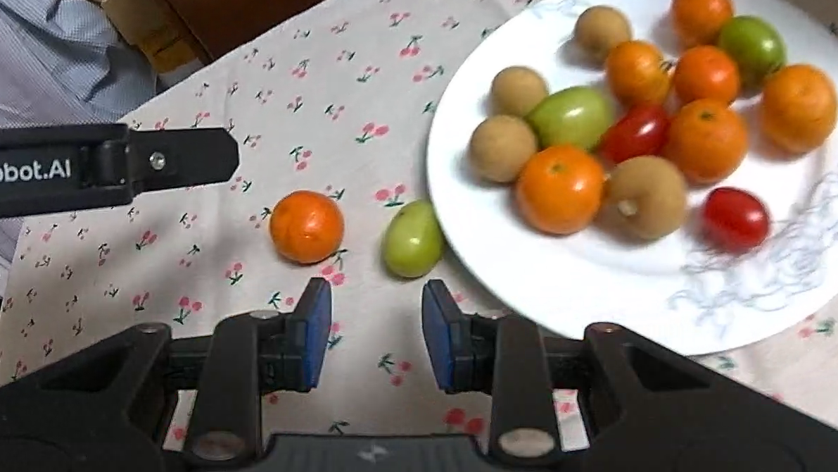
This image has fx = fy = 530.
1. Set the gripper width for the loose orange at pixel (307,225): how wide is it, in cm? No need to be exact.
3 centimeters
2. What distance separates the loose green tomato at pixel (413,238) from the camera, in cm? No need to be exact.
20 centimeters
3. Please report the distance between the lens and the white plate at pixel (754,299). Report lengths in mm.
131 millimeters
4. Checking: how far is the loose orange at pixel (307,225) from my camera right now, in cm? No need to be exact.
22 centimeters
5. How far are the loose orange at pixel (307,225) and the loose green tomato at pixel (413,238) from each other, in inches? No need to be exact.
2 inches
